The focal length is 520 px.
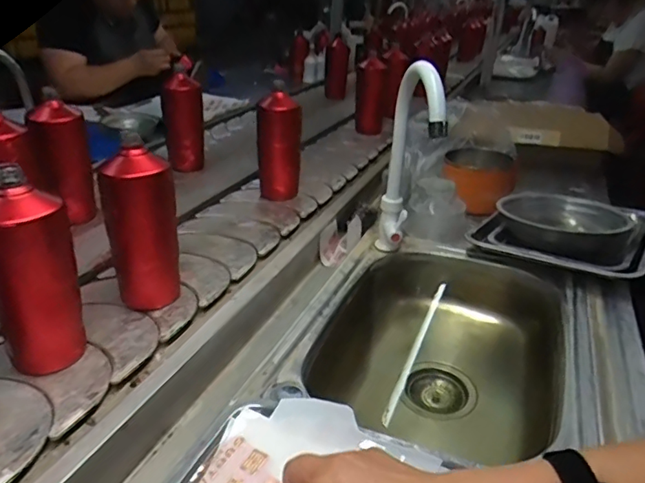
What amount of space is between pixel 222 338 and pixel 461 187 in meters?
0.600

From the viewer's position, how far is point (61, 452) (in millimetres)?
467

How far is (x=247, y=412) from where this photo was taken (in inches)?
20.56

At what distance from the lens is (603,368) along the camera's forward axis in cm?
60.6

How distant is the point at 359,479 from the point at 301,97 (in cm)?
171.5

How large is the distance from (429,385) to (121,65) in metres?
1.497

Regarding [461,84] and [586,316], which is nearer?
[586,316]

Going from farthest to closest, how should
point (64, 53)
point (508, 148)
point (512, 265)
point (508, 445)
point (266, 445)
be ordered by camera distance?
point (64, 53)
point (508, 148)
point (512, 265)
point (508, 445)
point (266, 445)

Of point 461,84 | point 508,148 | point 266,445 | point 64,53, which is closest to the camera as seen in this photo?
point 266,445

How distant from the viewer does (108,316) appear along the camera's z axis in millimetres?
644

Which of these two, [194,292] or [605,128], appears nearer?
[194,292]

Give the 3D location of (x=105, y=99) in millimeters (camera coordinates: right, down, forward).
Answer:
(-730, -476, 1742)

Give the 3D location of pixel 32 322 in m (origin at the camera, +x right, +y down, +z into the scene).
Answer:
(-0.297, 0.083, 0.532)

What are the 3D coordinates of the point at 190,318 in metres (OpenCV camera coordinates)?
(-0.164, 0.096, 0.646)

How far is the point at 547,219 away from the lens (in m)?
0.942

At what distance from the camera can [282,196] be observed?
101.1 cm

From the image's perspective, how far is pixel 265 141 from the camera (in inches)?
38.68

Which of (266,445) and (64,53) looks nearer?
(266,445)

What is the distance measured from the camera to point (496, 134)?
1.176 meters

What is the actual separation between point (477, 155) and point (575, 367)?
0.583 meters

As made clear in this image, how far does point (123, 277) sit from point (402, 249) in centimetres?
46.1

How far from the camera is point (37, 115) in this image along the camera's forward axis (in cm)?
81.3

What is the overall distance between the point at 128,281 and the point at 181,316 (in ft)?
0.261
